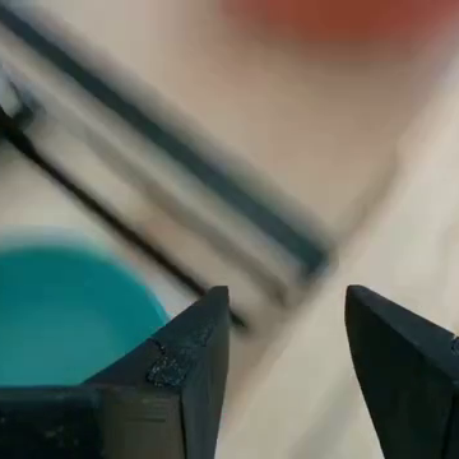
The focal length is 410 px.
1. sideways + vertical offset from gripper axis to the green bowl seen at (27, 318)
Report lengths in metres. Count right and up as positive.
[-0.150, -0.082]
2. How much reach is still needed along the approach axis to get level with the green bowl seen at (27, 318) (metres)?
0.126
